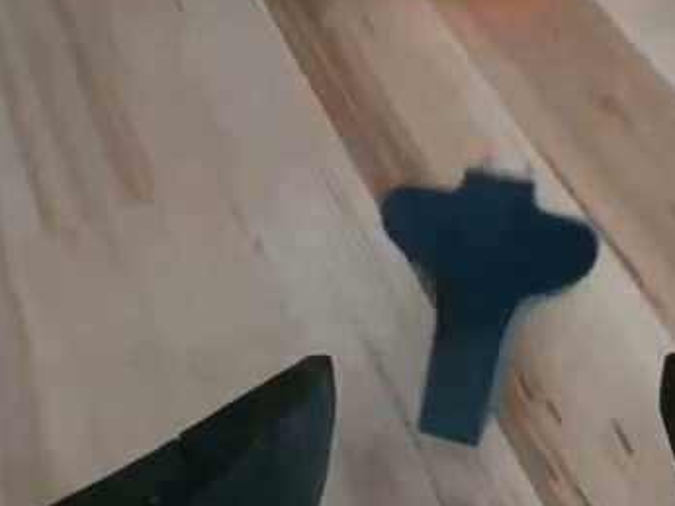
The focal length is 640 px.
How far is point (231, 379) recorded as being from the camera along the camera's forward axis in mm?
148

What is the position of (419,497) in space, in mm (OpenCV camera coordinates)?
(17, 50, 127)

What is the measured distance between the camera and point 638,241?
14.4cm

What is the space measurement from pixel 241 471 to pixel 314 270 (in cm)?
8.8

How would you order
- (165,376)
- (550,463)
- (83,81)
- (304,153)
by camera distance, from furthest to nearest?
(83,81) → (304,153) → (165,376) → (550,463)

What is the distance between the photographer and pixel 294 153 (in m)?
0.175

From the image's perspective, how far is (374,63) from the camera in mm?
185

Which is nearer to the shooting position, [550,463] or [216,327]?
[550,463]

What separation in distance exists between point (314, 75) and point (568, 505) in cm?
13.3

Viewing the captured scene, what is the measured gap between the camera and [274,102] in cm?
18.4

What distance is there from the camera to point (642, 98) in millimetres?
163

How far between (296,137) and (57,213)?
65 millimetres

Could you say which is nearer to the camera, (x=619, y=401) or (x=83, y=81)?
(x=619, y=401)

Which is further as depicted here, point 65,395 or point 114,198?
point 114,198

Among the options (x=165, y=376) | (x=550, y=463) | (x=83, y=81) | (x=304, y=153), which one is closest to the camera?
(x=550, y=463)

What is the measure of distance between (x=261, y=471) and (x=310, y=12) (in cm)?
15.8

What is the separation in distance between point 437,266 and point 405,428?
0.043 meters

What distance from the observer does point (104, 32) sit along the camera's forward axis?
0.210 m

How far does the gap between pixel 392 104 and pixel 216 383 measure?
87 millimetres

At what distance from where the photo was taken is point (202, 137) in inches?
7.21

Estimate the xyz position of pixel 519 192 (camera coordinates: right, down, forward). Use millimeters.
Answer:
(31, -10, 104)

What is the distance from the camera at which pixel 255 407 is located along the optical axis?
0.281 feet

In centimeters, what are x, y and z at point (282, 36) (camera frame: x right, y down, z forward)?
(-1.5, -6.5, 19.6)
